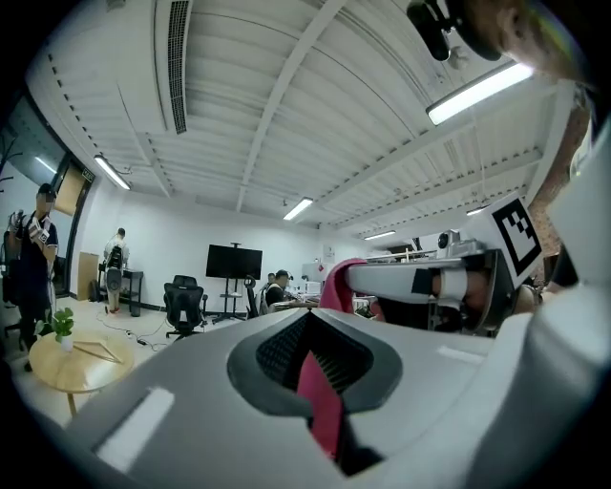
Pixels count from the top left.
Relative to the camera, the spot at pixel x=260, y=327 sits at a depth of 7.2cm.
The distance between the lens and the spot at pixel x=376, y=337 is 6.1cm.
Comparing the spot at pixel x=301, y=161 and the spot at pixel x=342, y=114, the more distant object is the spot at pixel x=301, y=161.
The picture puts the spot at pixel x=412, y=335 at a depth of 5.6cm.
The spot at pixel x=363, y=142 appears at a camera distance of 200.2cm.
